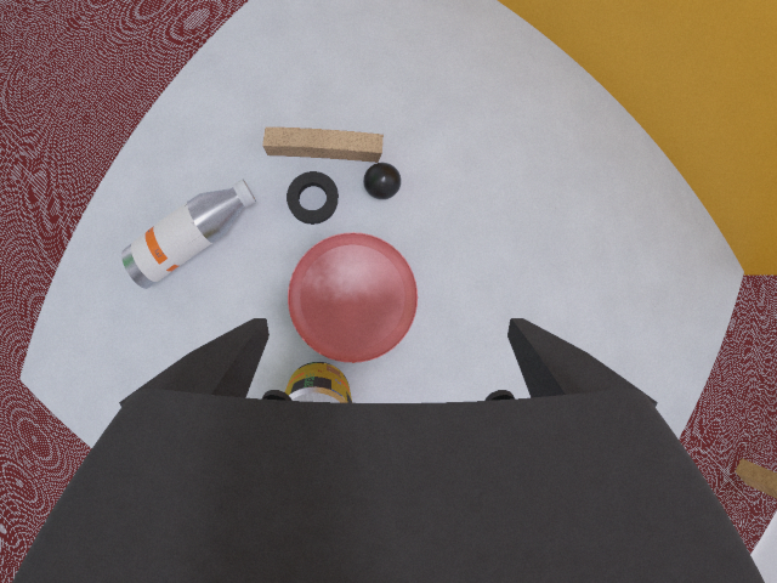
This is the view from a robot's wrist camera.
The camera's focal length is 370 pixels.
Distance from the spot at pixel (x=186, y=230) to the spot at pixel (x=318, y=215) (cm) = 14.5
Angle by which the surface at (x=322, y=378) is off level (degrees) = 90
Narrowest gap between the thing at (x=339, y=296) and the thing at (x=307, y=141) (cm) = 8.8
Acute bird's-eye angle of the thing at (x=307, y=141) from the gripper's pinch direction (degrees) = 3
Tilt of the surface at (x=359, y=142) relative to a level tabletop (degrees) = 0
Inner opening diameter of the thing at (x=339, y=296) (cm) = 14.5
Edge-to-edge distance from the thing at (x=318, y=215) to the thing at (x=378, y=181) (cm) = 2.9
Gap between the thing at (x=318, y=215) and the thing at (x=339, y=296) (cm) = 2.0
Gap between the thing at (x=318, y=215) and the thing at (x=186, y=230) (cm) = 3.4
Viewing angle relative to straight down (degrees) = 9
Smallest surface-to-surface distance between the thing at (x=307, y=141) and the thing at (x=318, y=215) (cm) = 2.2
